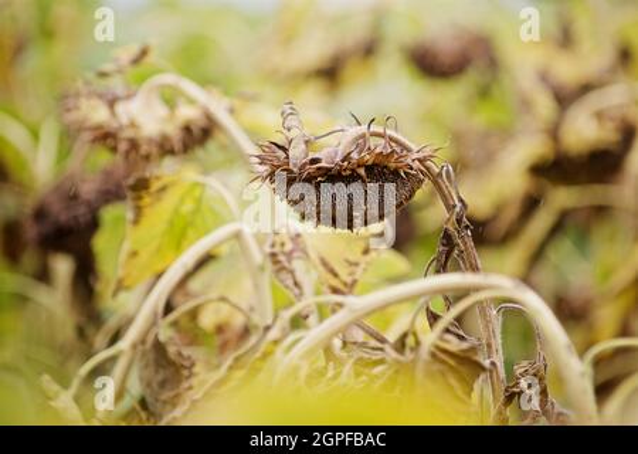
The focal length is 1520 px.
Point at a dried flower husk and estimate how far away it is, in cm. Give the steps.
Position in the image: (340, 176)
Endpoints: (264, 180), (424, 180)
Size in pixels = 424 - 264 = 160 px
Real size ≈ 14.7 cm
Distance = focal length × real size / size in pixels = 1520 × 14.7 / 160 = 139.7 cm
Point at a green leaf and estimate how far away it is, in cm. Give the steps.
Position in the image: (166, 223)
Endpoints: (118, 285), (200, 183)
Size in pixels = √((200 - 118)² + (285 - 183)²) = 131 px
Real size ≈ 14.3 cm
Distance = focal length × real size / size in pixels = 1520 × 14.3 / 131 = 165.9 cm
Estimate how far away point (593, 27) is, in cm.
186.0
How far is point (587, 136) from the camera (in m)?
1.87
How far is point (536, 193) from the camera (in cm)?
189.2
